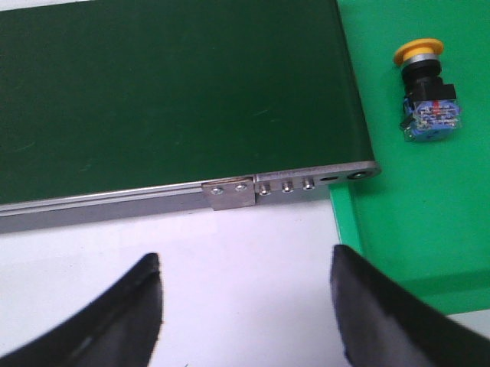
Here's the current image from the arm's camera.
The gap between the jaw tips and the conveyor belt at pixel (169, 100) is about 16.6 centimetres.
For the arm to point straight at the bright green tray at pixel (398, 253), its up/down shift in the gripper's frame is 8.6 centimetres down.
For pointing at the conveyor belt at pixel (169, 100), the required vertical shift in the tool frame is up.
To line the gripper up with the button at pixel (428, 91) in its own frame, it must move 2.9 centimetres up.
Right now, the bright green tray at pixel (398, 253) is 20.8 centimetres from the gripper tips.
